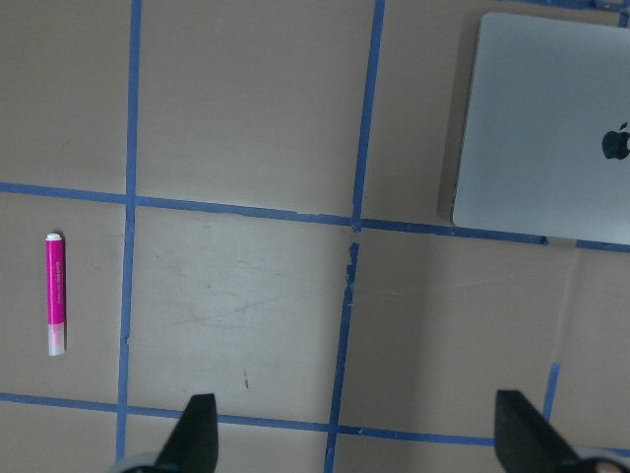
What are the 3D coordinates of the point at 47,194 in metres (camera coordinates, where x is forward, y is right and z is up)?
(0.473, -0.280, 0.045)

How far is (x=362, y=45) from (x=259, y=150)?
0.145 meters

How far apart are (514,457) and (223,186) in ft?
1.285

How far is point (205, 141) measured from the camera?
46.4cm

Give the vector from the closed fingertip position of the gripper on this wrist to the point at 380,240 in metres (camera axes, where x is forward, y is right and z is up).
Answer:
(0.321, 0.054, 0.055)

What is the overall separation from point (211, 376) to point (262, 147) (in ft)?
0.843

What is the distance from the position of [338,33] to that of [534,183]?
249mm

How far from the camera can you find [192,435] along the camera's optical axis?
0.120 m

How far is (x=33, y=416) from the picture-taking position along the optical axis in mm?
512

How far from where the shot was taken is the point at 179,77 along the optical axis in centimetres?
45.4

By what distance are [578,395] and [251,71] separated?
502 millimetres

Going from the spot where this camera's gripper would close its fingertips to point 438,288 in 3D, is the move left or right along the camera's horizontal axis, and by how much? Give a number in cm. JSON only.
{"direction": "right", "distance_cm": 11.7}

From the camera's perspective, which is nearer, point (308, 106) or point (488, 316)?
point (308, 106)

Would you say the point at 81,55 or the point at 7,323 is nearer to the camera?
the point at 81,55

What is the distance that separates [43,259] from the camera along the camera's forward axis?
48.4cm

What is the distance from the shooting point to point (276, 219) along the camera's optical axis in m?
0.477

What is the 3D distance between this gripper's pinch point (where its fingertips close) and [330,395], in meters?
0.368

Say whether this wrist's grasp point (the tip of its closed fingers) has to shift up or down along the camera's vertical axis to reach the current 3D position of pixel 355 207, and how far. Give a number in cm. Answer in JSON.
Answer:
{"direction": "up", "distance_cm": 9.0}

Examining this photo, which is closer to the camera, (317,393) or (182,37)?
(182,37)

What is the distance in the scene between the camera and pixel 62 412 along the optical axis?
51.1cm

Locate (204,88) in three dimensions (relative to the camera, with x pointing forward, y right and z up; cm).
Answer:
(45.6, -11.3, 15.0)

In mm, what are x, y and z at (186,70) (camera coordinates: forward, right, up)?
(453, -130, 166)

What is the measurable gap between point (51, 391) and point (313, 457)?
303mm

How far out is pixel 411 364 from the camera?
0.505m

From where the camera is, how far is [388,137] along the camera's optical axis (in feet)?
1.523
